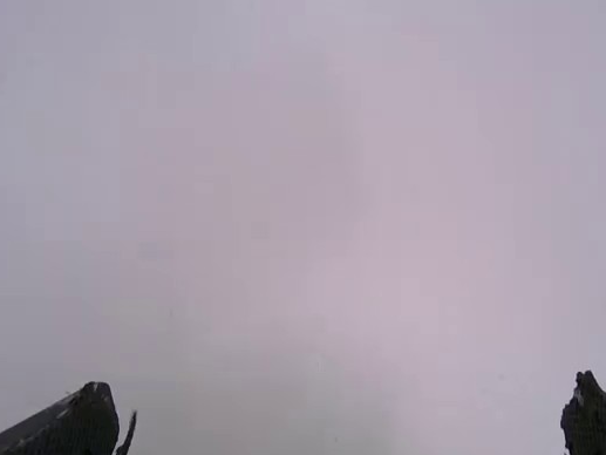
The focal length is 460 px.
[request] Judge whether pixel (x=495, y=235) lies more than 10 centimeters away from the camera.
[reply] yes
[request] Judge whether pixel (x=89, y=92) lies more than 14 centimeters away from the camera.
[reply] yes
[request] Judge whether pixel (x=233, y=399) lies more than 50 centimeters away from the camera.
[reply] no
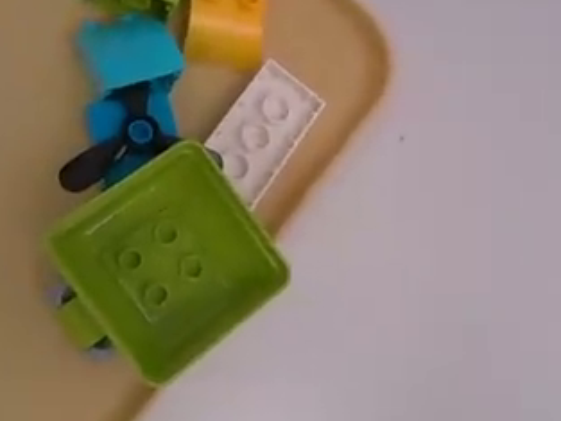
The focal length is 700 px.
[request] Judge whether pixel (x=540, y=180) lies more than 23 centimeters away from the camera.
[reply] yes
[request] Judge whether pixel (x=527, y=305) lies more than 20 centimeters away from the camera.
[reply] yes
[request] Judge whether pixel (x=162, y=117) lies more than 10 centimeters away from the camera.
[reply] yes
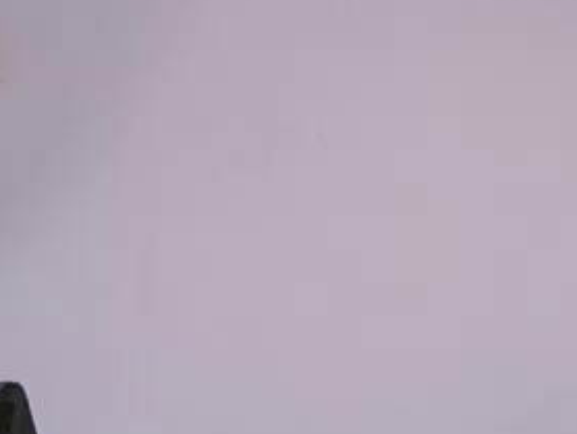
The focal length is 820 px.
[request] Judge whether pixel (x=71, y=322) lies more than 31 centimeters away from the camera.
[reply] yes
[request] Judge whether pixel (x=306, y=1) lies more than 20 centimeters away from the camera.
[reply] yes
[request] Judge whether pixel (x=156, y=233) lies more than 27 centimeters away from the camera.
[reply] yes
